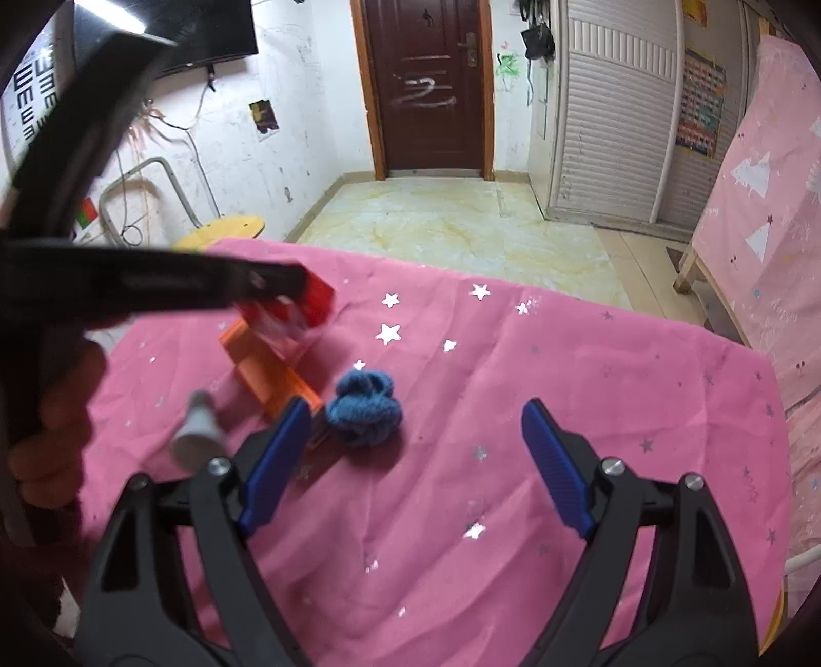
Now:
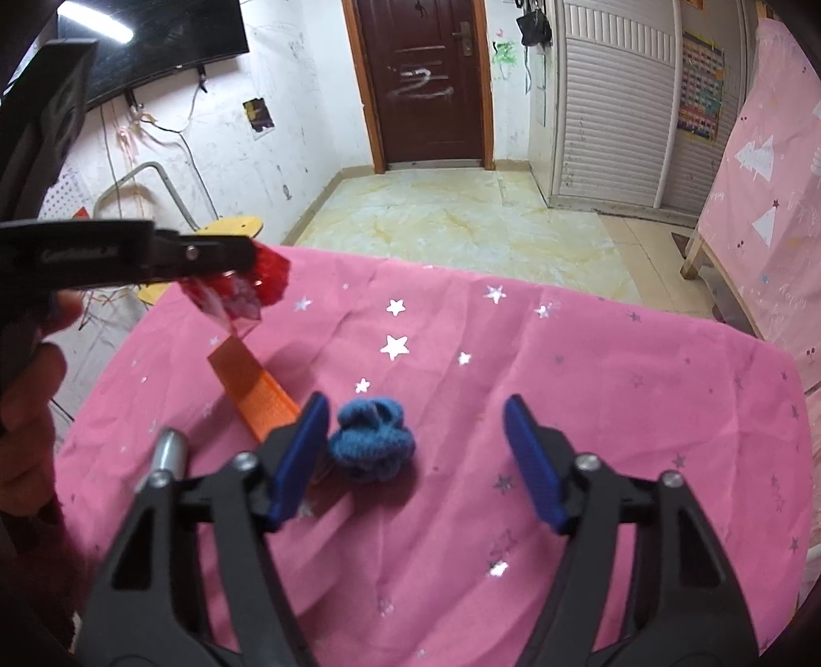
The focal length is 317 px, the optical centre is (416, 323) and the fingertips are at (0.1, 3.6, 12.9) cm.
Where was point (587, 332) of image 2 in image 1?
[562, 327]
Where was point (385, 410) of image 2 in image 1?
[378, 381]
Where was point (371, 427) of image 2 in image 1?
[365, 394]
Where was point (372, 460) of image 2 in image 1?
[364, 424]
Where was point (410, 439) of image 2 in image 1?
[398, 408]
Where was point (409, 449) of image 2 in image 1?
[397, 417]
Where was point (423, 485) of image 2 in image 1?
[409, 452]
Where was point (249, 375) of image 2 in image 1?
[257, 355]
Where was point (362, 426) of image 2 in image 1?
[357, 393]
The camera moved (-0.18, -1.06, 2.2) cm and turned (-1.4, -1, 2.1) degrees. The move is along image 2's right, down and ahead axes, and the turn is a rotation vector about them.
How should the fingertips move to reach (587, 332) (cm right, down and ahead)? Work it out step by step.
In image 1: (562, 327)
Lens distortion: too large to triangulate
Depth by eye: about 16.1 cm
Right of the camera: about 9.7 cm
Down from the camera: about 0.5 cm
From the fingertips = (right, down, depth) - fingertips = (9.7, 0.5, 16.1) - (0.1, 3.6, 12.9) = (9.6, -3.1, 3.2) cm
Between the fingers? no
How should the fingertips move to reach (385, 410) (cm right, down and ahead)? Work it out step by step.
In image 1: (378, 381)
Lens distortion: small
With the camera's turn undone = (378, 381) rotated by (1.4, 1, -2.1) degrees = (386, 374)
Parallax in y = 374 - 410 = -36 px
Pixels from centre = 374 - 323 = 51 px
Depth = (focal length * move down - pixels from centre * move ahead) / parallax = (317 * (-1.06) - 51 * 2.2) / (-36) = (-336.02 - 112.2) / (-36) = -448.22 / (-36) = 12.5 cm
Right of the camera = (x - centre x) * depth / focal length = (385 - 416) * 12.5 / 317 = -1.2 cm
Down from the camera = (y - centre y) * depth / focal length = (410 - 323) * 12.5 / 317 = 3.4 cm
From the fingertips = (right, down, depth) - fingertips = (-1.2, 3.4, 12.5) - (0.1, 3.6, 12.9) = (-1.3, -0.2, -0.4) cm
Between the fingers? yes
